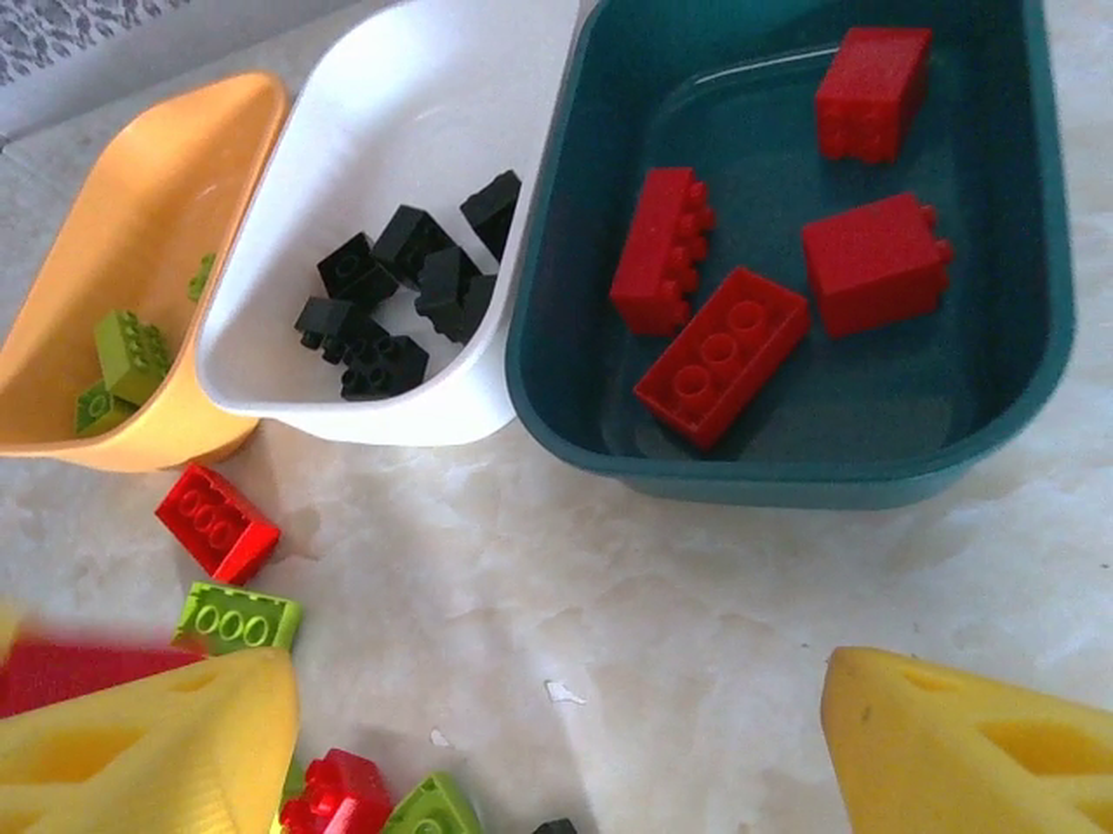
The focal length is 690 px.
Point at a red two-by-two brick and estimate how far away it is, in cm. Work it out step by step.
Location: (748, 329)
Opposite edges: (666, 425), (781, 288)
Apparent size = √((781 − 666)² + (425 − 288)²) = 179 px
True size ≈ 6.6 cm
Distance = focal length × true size / apparent size = 690 × 6.6 / 179 = 25.4 cm
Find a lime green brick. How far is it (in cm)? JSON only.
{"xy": [133, 351], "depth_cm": 39.3}
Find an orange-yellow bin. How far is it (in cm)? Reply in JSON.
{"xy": [164, 198], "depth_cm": 46.7}
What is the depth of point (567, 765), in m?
0.238
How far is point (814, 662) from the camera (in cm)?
22.1
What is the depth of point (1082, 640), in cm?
19.6
